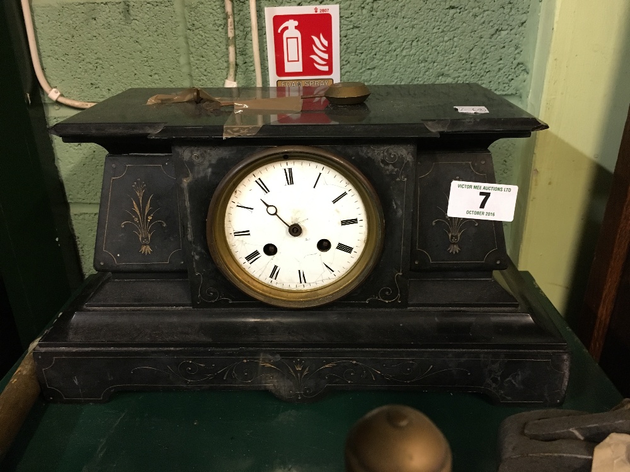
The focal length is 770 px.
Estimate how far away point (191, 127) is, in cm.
56.1
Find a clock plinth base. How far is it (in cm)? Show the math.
Position in the image: (298, 345)
Opposite edges: (41, 341), (567, 352)
Apparent size = sqrt((567 - 41)**2 + (352 - 341)**2) = 526 px
Real size ~ 41.1 cm
Depth = focal length * real size / apparent size = 770 * 41.1 / 526 = 60.2 cm
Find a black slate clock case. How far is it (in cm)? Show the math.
Position in the image: (329, 345)
Opposite edges: (95, 258), (515, 269)
Apparent size = sqrt((515 - 95)**2 + (269 - 258)**2) = 420 px
Real size ~ 32.8 cm
Depth = focal length * real size / apparent size = 770 * 32.8 / 420 = 60.1 cm
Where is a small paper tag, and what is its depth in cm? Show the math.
Position in the image: (482, 201)
Opposite edges: (448, 199), (515, 202)
Apparent size = sqrt((515 - 448)**2 + (202 - 199)**2) = 67 px
Real size ~ 5.1 cm
Depth = focal length * real size / apparent size = 770 * 5.1 / 67 = 58.6 cm
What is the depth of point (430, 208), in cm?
60.3
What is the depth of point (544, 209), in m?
0.74
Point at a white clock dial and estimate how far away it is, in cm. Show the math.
Position in the image: (295, 226)
Opposite edges: (207, 219), (382, 235)
Apparent size = sqrt((382 - 207)**2 + (235 - 219)**2) = 176 px
Real size ~ 13.3 cm
Depth = focal length * real size / apparent size = 770 * 13.3 / 176 = 58.2 cm
